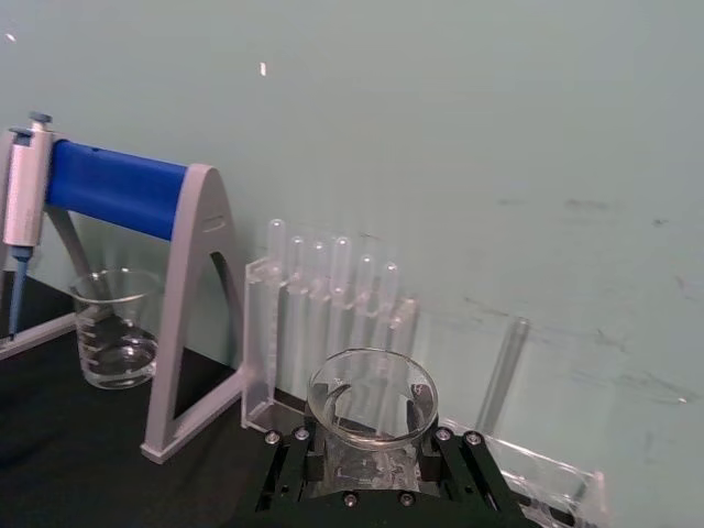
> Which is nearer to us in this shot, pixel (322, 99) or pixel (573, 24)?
pixel (573, 24)
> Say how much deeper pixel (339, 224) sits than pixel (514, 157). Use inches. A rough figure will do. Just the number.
4
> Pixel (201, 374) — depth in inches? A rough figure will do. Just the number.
21
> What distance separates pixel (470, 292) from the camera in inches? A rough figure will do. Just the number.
15
